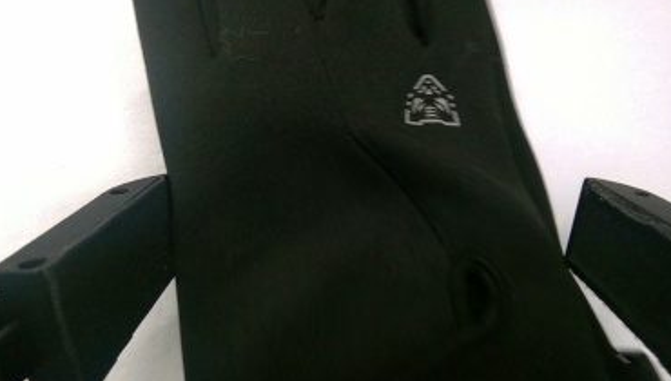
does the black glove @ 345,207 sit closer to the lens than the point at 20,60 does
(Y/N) Y
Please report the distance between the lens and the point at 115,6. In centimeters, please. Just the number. 15.3
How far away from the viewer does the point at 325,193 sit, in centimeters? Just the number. 9.7
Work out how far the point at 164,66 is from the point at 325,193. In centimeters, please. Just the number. 6.1
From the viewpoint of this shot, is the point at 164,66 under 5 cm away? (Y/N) N
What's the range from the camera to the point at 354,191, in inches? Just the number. 3.8
